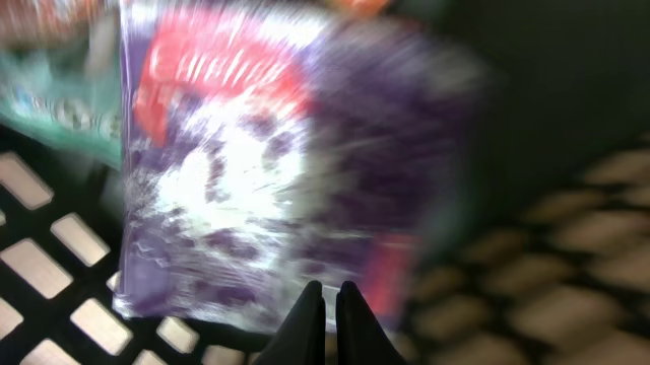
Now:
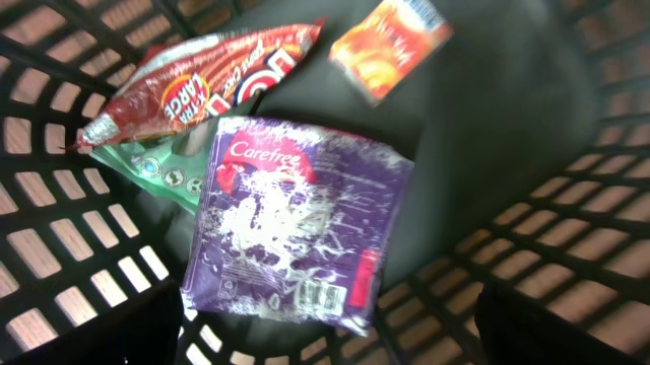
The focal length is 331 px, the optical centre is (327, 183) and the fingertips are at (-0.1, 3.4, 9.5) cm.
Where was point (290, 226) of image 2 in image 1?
[268, 196]
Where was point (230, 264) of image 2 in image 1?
[181, 258]
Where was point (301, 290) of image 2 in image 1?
[284, 294]
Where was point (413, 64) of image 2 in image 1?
out of view
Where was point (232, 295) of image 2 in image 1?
[191, 301]
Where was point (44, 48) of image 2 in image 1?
out of view
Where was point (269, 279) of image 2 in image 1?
[243, 278]
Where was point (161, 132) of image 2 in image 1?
[29, 35]
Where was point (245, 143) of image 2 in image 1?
[175, 51]
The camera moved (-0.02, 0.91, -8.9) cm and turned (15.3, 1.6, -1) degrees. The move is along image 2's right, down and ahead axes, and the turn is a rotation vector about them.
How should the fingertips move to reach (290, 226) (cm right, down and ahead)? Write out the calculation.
Match in image 1: (268, 196)
Lens distortion: small
Without the rotation = (268, 196) rotated by (-15.3, -1.6, 1) degrees = (254, 287)
Disparity in y = 287 - 226 = 61 px
Pixels from centre = 287 - 183 = 104 px
Depth = (focal length * move down - pixels from centre * move ahead) / disparity = (331 * 0.91 - 104 * (-8.9)) / 61 = (301.21 - (-925.6)) / 61 = 1226.81 / 61 = 20.1 cm
Right of the camera = (x - centre x) * depth / focal length = (290 - 327) * 20.1 / 331 = -2.2 cm
Down from the camera = (y - centre y) * depth / focal length = (226 - 183) * 20.1 / 331 = 2.6 cm
Offset = (right, down, depth) - fingertips = (-2.2, 2.6, 20.1) - (-0.1, 3.4, 9.5) = (-2.1, -0.8, 10.6) cm
Is that point where the fingertips would close? no
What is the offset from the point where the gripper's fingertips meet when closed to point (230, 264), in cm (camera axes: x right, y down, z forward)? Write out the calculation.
Match in image 1: (181, 258)
Lens distortion: small
Without the rotation = (181, 258) rotated by (-15.3, -1.6, 1) degrees = (151, 358)
Disparity in y = 358 - 264 = 94 px
Pixels from centre = 358 - 183 = 175 px
Depth = (focal length * move down - pixels from centre * move ahead) / disparity = (331 * 0.91 - 175 * (-8.9)) / 94 = (301.21 - (-1557.5)) / 94 = 1858.71 / 94 = 19.8 cm
Right of the camera = (x - centre x) * depth / focal length = (230 - 327) * 19.8 / 331 = -5.8 cm
Down from the camera = (y - centre y) * depth / focal length = (264 - 183) * 19.8 / 331 = 4.8 cm
Offset = (right, down, depth) - fingertips = (-5.8, 4.8, 19.8) - (-0.1, 3.4, 9.5) = (-5.7, 1.4, 10.3) cm
Is that point where the fingertips would close? no
